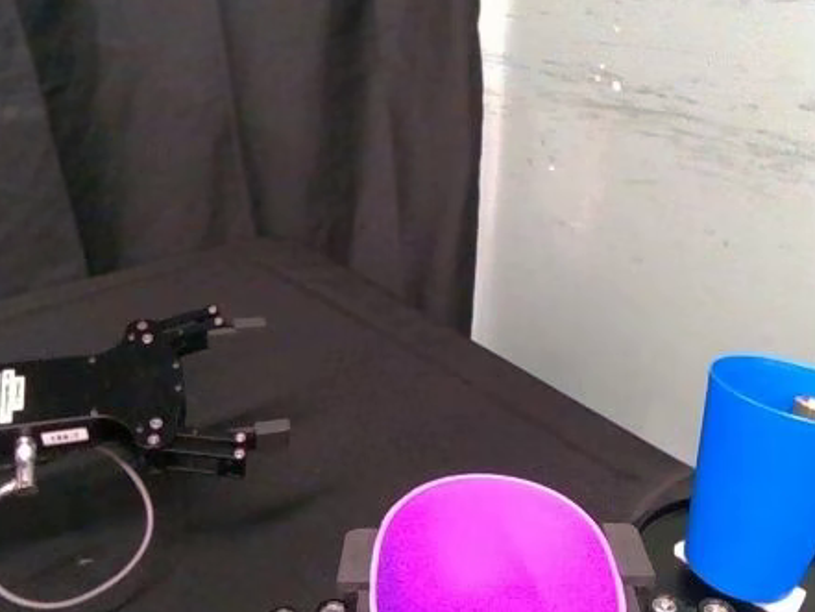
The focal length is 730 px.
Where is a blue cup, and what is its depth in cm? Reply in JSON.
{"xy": [777, 470], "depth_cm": 25.4}
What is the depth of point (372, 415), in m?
0.570
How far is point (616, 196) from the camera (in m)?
0.861
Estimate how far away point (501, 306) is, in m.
1.086
